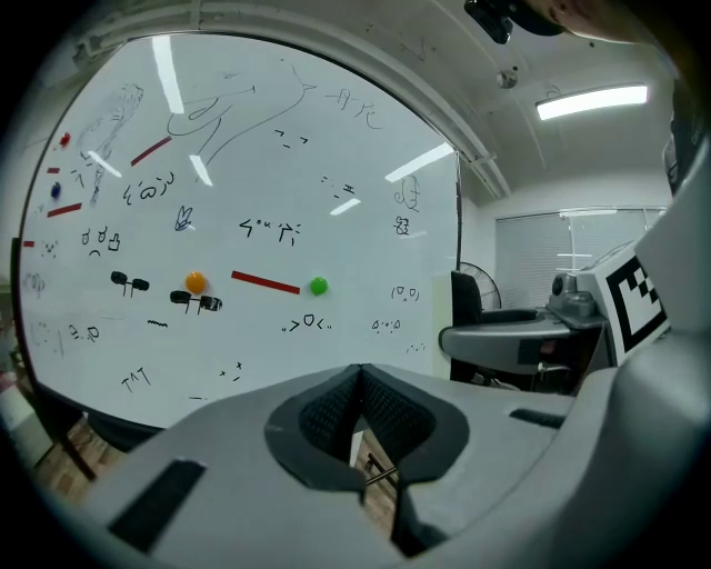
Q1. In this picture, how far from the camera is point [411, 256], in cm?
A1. 39.3 cm.

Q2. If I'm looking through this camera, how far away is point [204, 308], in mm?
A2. 193 mm.

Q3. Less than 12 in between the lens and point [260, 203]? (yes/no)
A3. Yes.

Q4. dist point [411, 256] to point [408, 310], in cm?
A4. 13.4 cm.

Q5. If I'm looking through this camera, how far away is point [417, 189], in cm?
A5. 39.4 cm.

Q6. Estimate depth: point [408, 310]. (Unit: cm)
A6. 39.9 cm.

